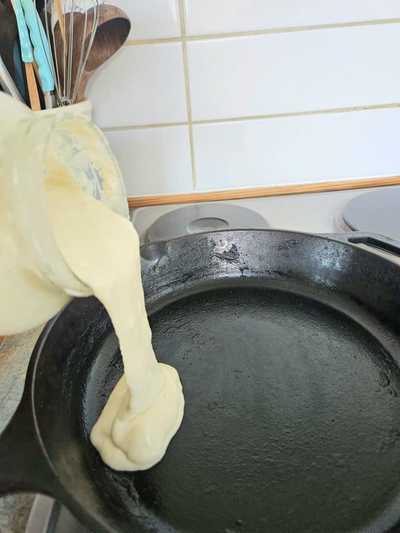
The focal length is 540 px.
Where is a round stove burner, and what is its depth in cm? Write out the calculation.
Location: (203, 220)
Edge pixels: (149, 228), (263, 217)
Span in pixels = √((263 − 149)² + (228 − 217)²) = 115 px
True span ≈ 14.1 cm
Depth = focal length × true span ÷ span in pixels = 540 × 14.1 ÷ 115 = 66.2 cm
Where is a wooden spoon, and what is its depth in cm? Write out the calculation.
Location: (100, 45)
Edge pixels: (61, 79), (118, 7)
Span in pixels = √((118 − 61)² + (79 − 7)²) = 92 px
True span ≈ 9.9 cm
Depth = focal length × true span ÷ span in pixels = 540 × 9.9 ÷ 92 = 58.1 cm
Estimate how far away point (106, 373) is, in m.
0.51
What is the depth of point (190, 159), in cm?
70.5
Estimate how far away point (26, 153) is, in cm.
34.3
